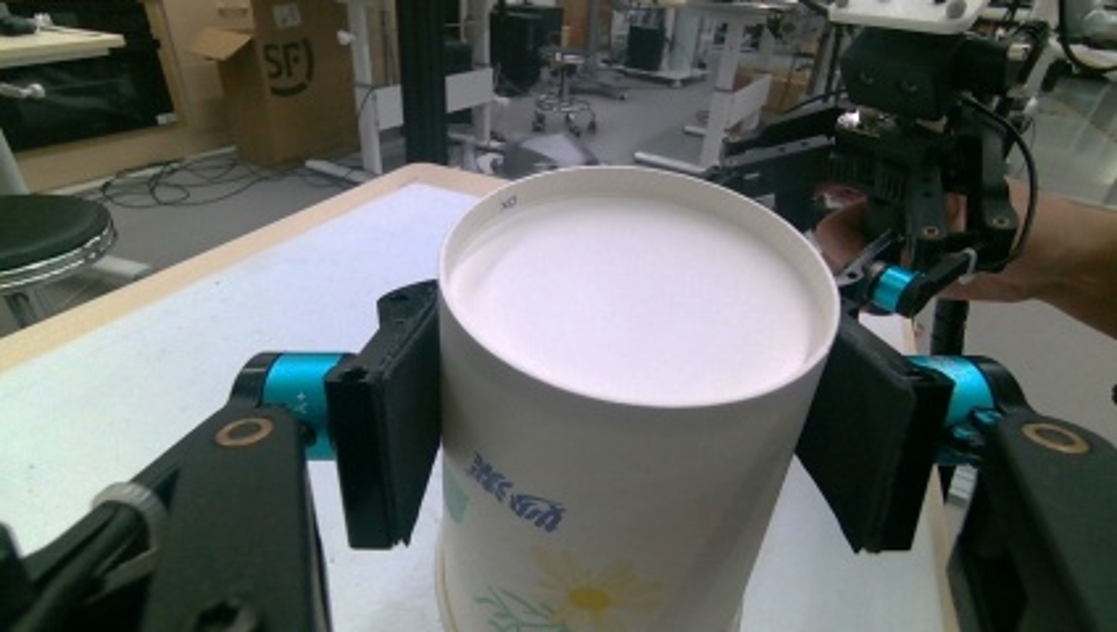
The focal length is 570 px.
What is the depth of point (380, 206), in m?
0.581
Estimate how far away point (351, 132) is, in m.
2.643
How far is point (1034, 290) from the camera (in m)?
0.285
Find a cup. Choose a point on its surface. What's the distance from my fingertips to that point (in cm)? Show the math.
Where the fingertips would meet: pixel (607, 353), depth ≈ 11.4 cm
Cup: pixel (633, 406), depth ≈ 7.0 cm
Forward = object depth − fingertip depth = 7.0 − 11.4 = -4.4 cm
Right of the fingertips ≈ 0.0 cm
Down from the fingertips ≈ 0.4 cm
Total distance = √(forward² + right² + down²) = √((-4.4)² + 0.0² + 0.4²) = 4.4 cm
